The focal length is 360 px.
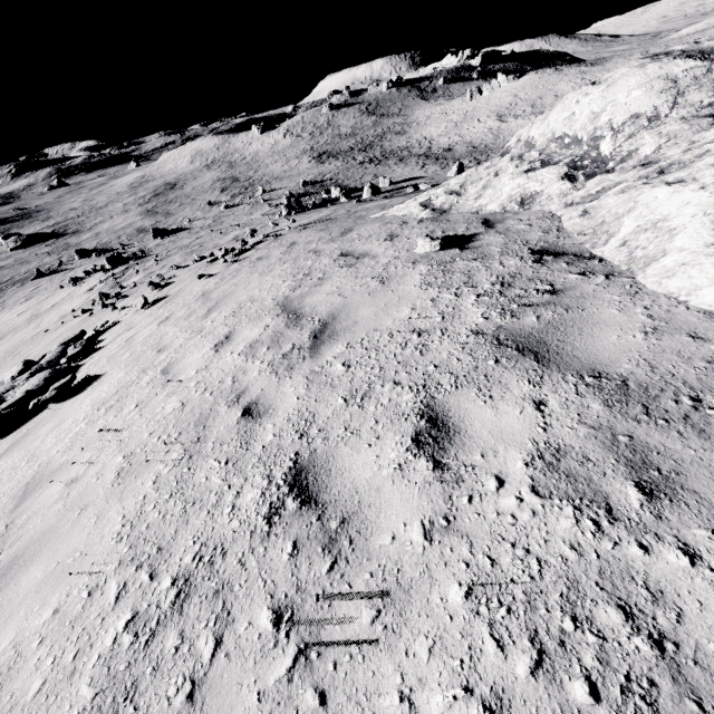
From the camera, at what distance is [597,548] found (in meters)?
1.71

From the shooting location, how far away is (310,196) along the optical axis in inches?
1757

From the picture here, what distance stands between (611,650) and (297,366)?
3.44 m

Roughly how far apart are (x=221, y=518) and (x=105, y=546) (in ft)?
3.56

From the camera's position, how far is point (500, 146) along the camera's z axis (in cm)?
4625

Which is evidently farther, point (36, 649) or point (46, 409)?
point (46, 409)

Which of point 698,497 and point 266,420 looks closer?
point 698,497

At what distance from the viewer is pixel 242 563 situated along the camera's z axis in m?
2.33

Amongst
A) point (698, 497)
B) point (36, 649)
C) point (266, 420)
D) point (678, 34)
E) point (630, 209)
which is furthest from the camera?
point (678, 34)

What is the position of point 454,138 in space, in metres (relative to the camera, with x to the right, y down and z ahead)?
(15.94, -35.61, 58.28)

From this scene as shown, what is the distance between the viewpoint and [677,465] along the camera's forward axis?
1891mm

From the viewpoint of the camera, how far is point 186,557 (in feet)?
8.29

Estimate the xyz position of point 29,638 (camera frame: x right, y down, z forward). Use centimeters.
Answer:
(-224, 192, 244)

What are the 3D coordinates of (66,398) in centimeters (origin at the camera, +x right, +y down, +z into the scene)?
(-573, 83, 704)

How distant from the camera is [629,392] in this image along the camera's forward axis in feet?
7.73

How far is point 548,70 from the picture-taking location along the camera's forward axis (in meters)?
64.2

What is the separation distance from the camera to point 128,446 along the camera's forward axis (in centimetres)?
411

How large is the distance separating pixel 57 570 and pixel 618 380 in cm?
451

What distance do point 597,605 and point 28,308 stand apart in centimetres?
3913

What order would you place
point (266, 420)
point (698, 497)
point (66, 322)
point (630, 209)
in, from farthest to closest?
point (66, 322)
point (630, 209)
point (266, 420)
point (698, 497)

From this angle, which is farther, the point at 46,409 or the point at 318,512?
the point at 46,409

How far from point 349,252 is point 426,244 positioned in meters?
2.18

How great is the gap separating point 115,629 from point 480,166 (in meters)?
10.4
